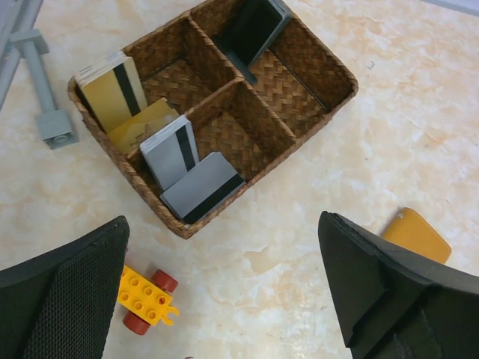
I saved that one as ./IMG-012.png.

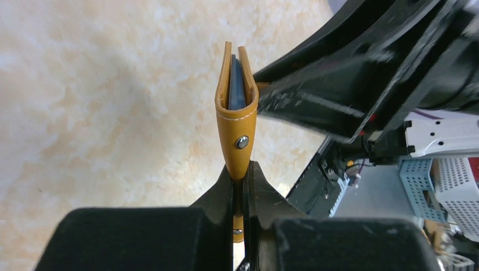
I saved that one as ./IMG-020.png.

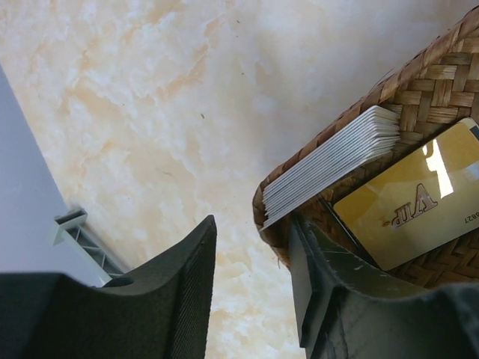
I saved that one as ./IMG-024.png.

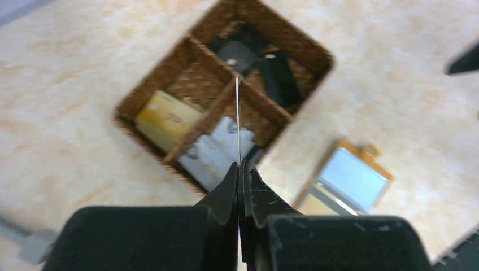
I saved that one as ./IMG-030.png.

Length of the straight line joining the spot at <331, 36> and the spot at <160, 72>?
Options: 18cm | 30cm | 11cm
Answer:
30cm
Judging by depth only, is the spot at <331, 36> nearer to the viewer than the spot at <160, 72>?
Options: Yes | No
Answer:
No
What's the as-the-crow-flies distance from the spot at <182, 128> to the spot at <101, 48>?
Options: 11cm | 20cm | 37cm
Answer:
20cm
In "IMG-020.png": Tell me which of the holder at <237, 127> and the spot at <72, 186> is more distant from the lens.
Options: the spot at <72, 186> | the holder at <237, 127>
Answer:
the spot at <72, 186>
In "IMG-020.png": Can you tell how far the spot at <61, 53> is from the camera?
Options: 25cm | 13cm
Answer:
25cm
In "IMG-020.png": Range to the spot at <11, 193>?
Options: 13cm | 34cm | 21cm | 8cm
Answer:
21cm
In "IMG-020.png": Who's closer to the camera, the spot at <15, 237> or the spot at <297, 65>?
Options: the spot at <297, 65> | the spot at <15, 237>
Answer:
the spot at <297, 65>
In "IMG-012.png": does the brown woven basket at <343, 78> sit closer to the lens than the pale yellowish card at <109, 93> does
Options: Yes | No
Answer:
No
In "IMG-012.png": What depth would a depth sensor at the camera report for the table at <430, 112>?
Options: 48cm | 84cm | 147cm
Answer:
48cm
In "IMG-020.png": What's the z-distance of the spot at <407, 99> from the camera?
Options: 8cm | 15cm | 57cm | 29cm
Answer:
15cm
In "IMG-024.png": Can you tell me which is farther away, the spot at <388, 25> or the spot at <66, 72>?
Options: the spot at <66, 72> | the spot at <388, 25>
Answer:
the spot at <66, 72>
